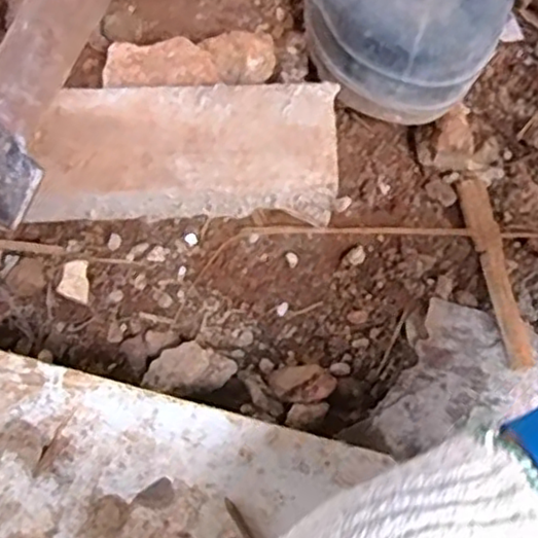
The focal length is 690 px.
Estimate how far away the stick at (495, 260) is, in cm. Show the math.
Opposite edges: (466, 176), (527, 368)
True size ≈ 10.0 cm
Size in pixels = √((527 − 466)² + (368 − 176)²) = 201 px
Distance = focal length × true size / size in pixels = 690 × 10.0 / 201 = 34.3 cm
